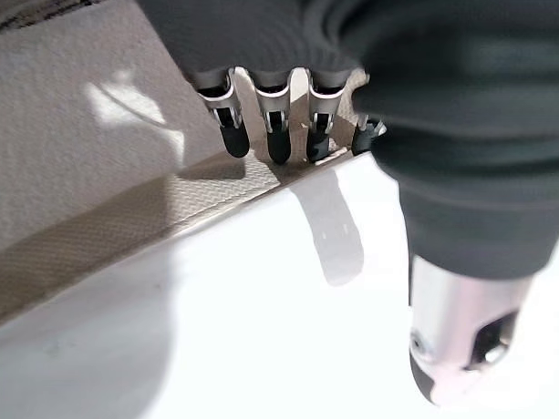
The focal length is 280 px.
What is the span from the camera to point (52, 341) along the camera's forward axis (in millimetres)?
128

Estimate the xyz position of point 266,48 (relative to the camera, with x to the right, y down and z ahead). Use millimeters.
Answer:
(-3, -38, 70)

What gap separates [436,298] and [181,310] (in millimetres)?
113

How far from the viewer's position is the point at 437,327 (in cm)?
7.9

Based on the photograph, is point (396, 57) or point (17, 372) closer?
point (396, 57)

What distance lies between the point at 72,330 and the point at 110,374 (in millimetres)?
27

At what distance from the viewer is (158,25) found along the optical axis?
0.073 metres

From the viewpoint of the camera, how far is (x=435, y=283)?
7.2 centimetres

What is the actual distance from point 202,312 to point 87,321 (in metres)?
0.052

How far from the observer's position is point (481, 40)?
0.043 m

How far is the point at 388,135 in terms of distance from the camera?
0.208 ft

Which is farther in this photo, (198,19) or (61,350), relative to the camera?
(61,350)

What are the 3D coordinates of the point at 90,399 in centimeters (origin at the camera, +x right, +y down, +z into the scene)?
(-8.9, 9.0, 13.1)

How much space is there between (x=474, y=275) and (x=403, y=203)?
23 mm

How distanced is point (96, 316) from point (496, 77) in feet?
0.536

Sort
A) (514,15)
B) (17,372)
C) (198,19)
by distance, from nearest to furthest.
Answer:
(514,15) → (198,19) → (17,372)

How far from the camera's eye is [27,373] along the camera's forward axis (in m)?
0.125

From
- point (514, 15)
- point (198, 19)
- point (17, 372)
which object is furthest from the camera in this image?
point (17, 372)

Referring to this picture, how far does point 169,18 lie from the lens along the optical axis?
69 mm

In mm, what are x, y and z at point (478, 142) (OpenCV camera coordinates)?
(35, -12, 51)

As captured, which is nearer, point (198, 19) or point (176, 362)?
point (198, 19)

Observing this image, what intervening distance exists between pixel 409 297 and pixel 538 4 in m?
0.070

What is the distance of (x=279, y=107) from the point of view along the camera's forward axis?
146mm
